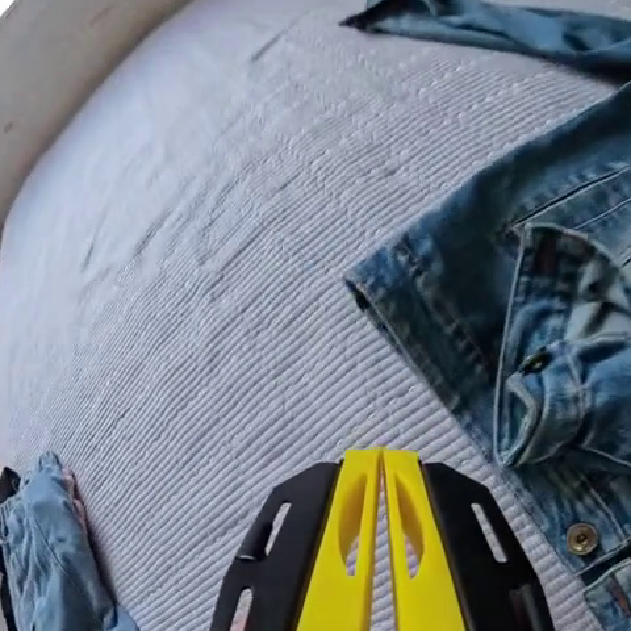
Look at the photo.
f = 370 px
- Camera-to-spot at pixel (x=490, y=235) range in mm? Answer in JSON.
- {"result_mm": 275}
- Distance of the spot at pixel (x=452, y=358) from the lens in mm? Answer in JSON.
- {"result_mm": 245}
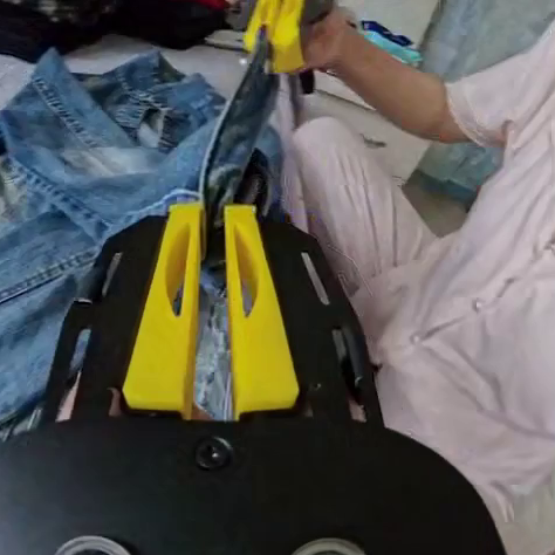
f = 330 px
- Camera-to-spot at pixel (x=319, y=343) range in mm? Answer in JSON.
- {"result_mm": 81}
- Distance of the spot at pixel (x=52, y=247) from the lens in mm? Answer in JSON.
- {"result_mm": 279}
